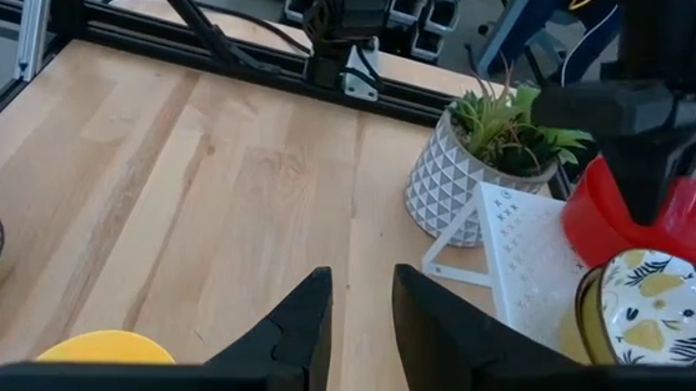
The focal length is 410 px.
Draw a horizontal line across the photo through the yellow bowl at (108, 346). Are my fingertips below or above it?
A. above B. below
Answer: A.
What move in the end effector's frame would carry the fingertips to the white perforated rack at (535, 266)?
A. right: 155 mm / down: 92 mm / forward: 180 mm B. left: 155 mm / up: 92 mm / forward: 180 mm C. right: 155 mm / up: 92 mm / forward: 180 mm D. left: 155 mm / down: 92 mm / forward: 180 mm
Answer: A.
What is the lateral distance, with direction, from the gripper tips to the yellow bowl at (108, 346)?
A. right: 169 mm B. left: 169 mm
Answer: B.
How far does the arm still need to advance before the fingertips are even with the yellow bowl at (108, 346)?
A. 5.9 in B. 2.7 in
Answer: A.
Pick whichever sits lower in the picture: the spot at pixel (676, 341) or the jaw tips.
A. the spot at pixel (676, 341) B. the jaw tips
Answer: A.
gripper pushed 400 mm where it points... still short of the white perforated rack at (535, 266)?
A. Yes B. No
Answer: B.
